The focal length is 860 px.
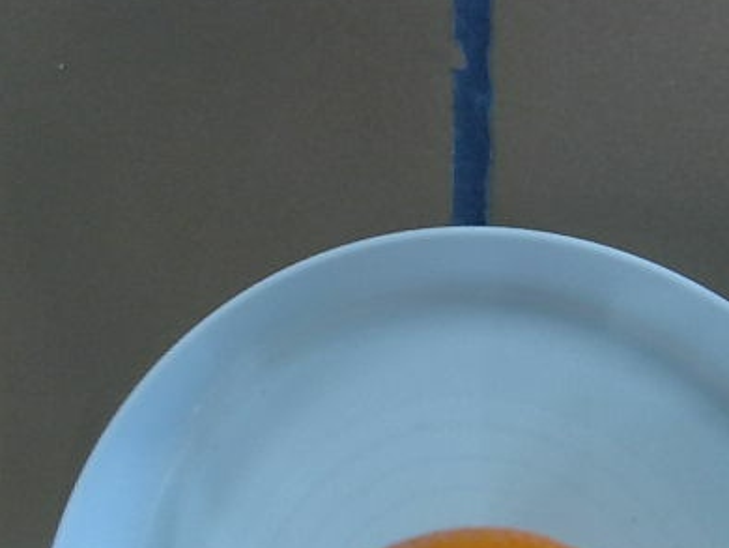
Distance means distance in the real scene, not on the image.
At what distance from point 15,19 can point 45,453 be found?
117 mm

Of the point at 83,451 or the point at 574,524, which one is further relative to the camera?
the point at 83,451

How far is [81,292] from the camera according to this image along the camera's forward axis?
22.5 cm

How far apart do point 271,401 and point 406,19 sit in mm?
99

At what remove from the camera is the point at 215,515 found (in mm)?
203

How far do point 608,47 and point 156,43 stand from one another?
4.55 inches

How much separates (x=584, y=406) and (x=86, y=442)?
0.122 meters

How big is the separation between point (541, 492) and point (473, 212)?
6.6cm

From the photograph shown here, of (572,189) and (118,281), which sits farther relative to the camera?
(118,281)

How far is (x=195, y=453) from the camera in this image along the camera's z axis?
0.202 m

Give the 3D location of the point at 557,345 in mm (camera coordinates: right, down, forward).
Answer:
(43, 16, 190)

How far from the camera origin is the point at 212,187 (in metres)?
0.221

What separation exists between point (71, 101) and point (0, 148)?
23 mm

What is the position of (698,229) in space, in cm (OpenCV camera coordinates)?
(7.5, -1.0, 19.3)

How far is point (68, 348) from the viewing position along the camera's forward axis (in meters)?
0.224

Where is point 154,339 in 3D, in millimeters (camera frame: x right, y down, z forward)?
(-53, 16, 219)

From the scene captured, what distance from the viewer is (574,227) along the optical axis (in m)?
0.199

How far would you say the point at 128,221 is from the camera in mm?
225

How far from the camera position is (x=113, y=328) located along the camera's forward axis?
22.2 centimetres

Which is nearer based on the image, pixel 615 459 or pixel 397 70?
pixel 615 459

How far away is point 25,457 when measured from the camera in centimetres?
22.2
